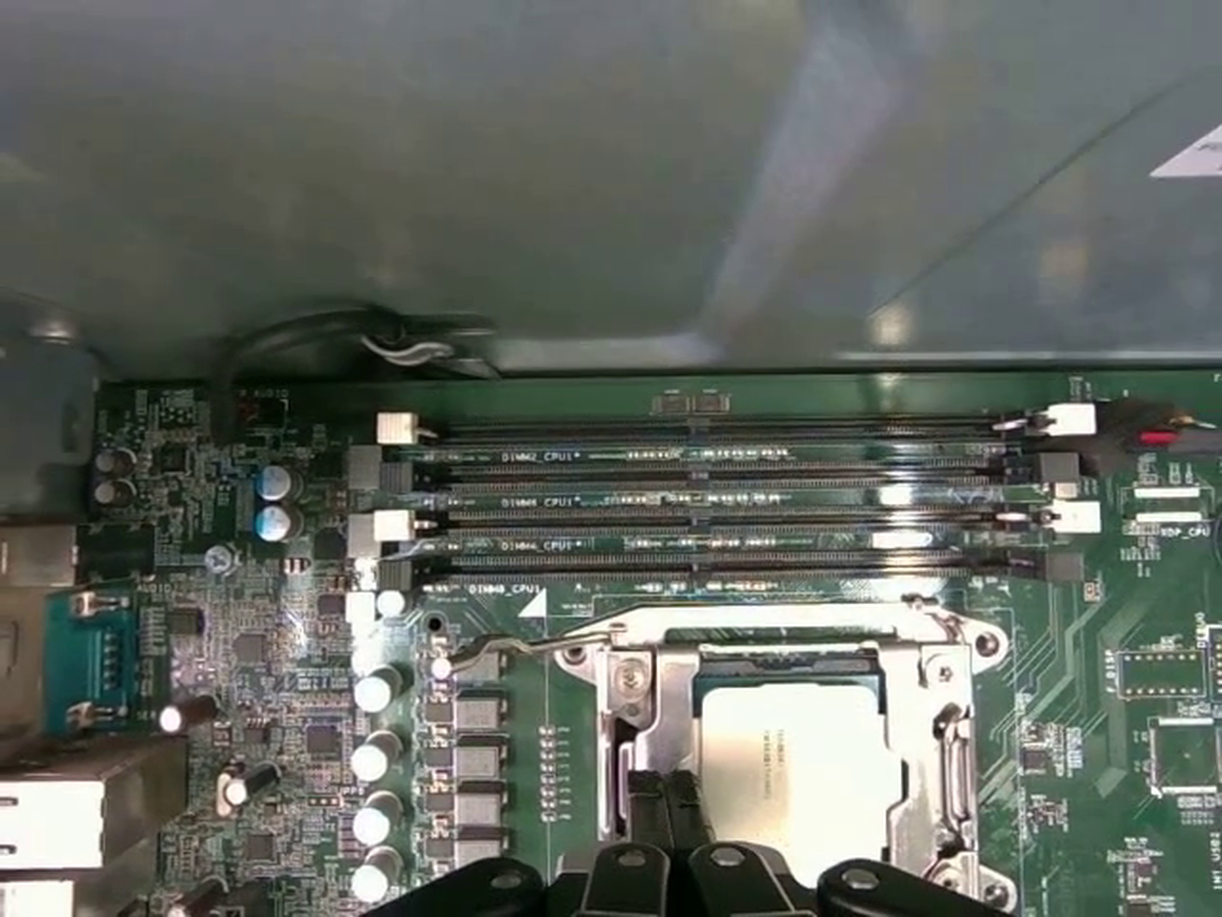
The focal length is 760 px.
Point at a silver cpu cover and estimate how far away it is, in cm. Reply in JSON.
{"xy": [821, 721], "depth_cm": 16.3}
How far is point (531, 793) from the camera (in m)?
0.17
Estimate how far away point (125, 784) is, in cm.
15.1
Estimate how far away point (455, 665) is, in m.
0.17
